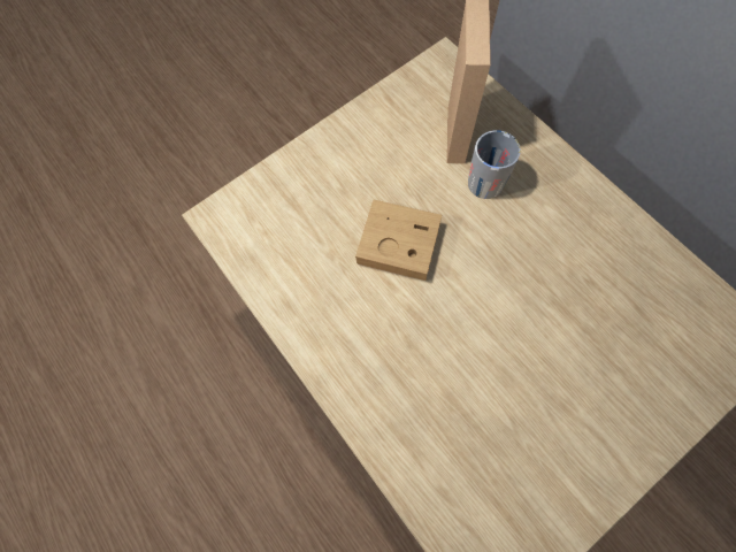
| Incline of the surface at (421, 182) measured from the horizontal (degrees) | 0 |
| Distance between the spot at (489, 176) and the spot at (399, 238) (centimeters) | 16.8 |
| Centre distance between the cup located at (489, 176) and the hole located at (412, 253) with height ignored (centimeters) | 19.2 |
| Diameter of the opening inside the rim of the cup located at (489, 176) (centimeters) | 6.3 |
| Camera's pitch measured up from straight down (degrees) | 20 |
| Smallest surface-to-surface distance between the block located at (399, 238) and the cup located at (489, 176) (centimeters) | 7.8 |
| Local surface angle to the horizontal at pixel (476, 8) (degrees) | 0 |
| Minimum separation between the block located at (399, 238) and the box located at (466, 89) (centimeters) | 11.7 |
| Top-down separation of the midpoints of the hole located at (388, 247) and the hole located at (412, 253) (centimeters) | 3.9 |
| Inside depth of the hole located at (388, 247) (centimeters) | 0.7 |
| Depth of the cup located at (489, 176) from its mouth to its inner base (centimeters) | 9.4 |
